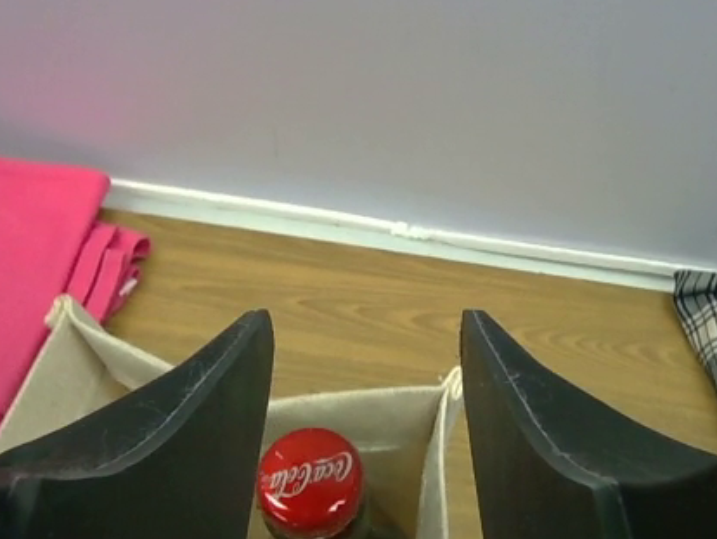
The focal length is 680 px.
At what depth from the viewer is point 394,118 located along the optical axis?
1.689ft

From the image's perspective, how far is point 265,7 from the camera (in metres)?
0.465

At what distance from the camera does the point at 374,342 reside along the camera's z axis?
1.722ft

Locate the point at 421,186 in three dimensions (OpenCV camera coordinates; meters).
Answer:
(0.053, -0.069, 0.563)

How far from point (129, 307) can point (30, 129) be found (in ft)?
0.672

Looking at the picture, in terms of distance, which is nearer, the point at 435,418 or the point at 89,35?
the point at 435,418

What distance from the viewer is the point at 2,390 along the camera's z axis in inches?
18.52

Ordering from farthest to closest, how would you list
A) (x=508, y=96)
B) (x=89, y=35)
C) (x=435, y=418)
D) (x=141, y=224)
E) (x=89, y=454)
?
(x=141, y=224) > (x=89, y=35) > (x=508, y=96) > (x=435, y=418) > (x=89, y=454)

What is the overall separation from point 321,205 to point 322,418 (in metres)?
0.410

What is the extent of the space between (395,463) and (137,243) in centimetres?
39.9

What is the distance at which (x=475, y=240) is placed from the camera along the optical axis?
581 millimetres

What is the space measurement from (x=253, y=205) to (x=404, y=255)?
0.482 feet

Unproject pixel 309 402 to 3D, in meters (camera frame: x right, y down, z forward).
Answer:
(-0.015, 0.041, 0.213)

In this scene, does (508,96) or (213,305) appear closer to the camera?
(508,96)

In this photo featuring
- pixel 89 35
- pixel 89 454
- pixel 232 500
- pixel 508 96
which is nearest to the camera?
pixel 89 454

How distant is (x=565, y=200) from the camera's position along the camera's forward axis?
53.7 cm

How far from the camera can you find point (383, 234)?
0.593 meters

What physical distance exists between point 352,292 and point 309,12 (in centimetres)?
21.8

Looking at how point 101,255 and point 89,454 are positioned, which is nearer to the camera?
point 89,454

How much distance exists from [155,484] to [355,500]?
0.097 m

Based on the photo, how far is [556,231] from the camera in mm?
564

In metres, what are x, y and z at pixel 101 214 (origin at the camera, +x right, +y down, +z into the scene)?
(-0.232, -0.050, 0.622)

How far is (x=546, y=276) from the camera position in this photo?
555 mm
